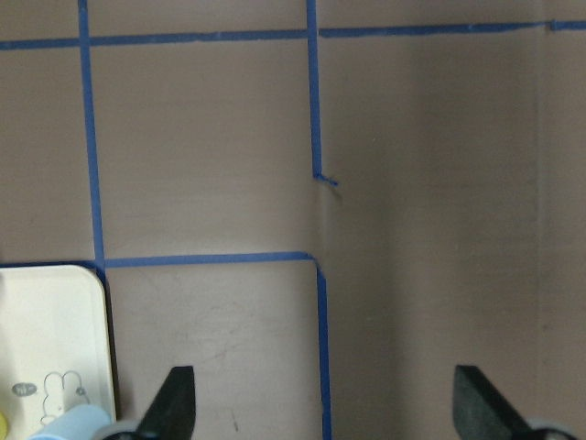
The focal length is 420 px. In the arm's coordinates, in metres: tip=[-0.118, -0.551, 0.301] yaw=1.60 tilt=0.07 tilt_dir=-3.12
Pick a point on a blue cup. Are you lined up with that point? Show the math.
Blue cup: at (82, 421)
Spot straight below the gripper: (309, 262)
Offset right in the picture ~ -0.238 m
Offset up in the picture ~ -0.157 m
Picture right, in the arm's axes = (cos(yaw), sin(yaw)) = (cos(1.60), sin(1.60)) = (-0.029, 1.000)
Picture up, in the arm's axes = (-sin(yaw), cos(yaw)) = (-1.000, -0.029)
Move = offset right * picture right + offset up * picture up = -0.238 * (-0.029, 1.000) + (-0.157) * (-1.000, -0.029) = (0.164, -0.233) m
New position = tip + move = (-0.118, -0.551) + (0.164, -0.233) = (0.046, -0.784) m
Length of the move = sqrt(0.164**2 + (-0.233)**2) = 0.285 m
Lined up (within 0.02 m)? 0.285 >= 0.02, so no
